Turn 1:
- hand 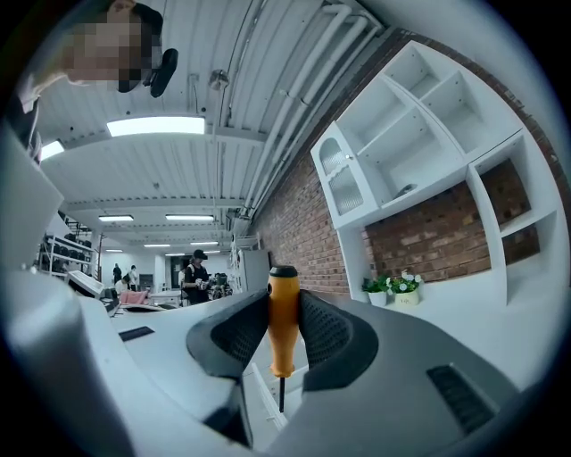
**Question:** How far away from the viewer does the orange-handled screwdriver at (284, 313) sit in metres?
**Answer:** 0.1

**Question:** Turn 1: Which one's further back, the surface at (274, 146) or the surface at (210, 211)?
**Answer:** surface at (210, 211)

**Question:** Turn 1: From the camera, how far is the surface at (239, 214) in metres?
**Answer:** 3.5

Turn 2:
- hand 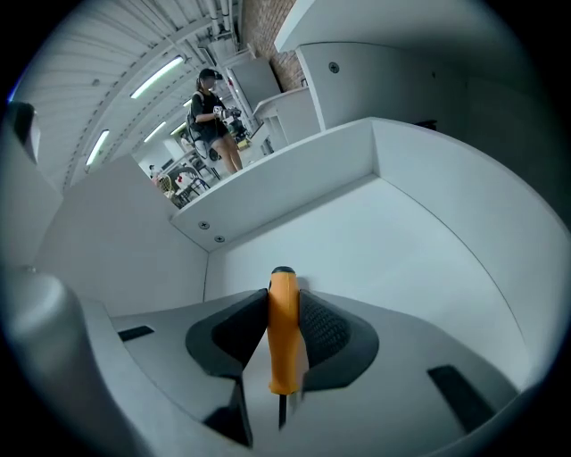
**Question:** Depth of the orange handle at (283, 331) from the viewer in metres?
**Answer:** 0.1

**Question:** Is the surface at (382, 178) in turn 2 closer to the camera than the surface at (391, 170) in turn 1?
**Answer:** yes

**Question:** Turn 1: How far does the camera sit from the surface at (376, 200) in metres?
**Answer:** 0.5

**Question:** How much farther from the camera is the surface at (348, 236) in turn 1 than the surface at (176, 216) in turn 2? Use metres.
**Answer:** 0.7

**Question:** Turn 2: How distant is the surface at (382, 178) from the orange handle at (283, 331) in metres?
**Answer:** 0.2

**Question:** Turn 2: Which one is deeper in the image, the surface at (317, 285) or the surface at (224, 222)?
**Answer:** surface at (224, 222)

